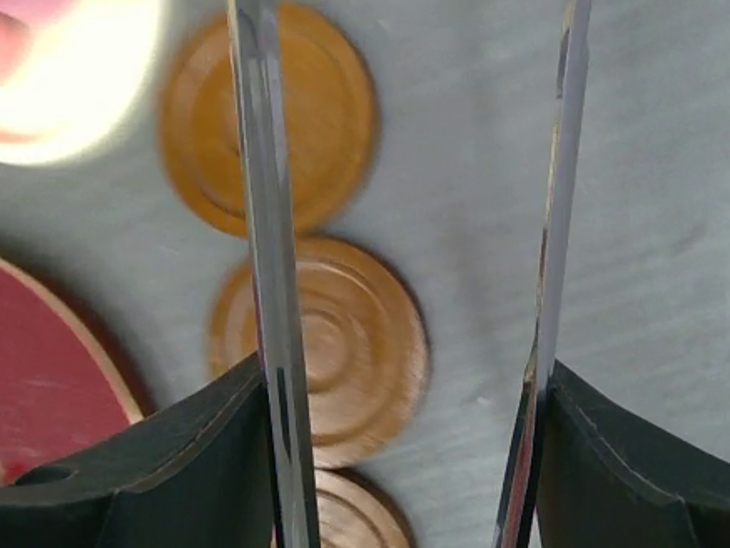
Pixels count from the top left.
L/R offset from the jaws to the wooden coaster at x=333, y=116: left: 3.7 cm
remaining TCP advance to the wooden coaster at x=333, y=116: 17.0 cm
